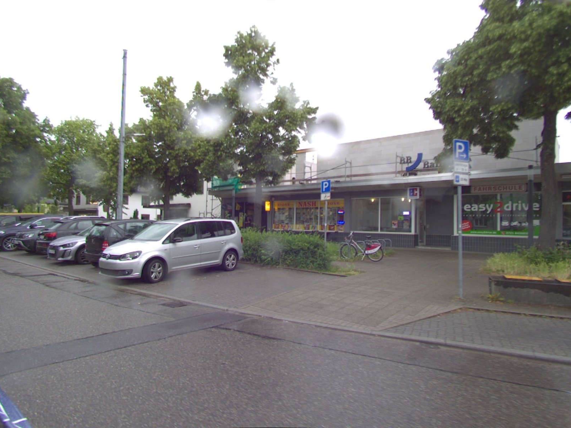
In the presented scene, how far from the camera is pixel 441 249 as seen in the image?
63.0 feet

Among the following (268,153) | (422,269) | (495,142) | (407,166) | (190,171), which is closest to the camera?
(422,269)

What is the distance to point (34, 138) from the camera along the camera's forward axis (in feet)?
90.7

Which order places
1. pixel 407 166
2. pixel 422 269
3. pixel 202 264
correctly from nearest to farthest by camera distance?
pixel 202 264 < pixel 422 269 < pixel 407 166

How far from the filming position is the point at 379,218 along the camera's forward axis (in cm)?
2138

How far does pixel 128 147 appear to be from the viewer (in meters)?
22.2

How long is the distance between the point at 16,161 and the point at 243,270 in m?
27.0

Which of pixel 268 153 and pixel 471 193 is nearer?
pixel 268 153

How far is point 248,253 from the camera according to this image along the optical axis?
1289 centimetres

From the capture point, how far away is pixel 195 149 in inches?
907

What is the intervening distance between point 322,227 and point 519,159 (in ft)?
37.5

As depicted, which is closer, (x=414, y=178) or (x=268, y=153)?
(x=268, y=153)

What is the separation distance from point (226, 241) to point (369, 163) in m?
13.1

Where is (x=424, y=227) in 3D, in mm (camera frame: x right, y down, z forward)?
(8035, 752, 20909)

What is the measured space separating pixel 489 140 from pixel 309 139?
887 centimetres

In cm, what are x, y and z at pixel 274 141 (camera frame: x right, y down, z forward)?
(-51, -336, 1689)

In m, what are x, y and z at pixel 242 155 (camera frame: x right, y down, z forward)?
(-2.59, -3.41, 21.20)

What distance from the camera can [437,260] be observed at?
14.2 meters

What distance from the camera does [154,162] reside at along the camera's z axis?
2175 centimetres

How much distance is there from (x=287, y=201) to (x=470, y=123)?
15.4m

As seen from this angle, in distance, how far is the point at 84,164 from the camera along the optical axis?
103ft

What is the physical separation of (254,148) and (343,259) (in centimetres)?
741

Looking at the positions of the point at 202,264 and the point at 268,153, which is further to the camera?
the point at 268,153
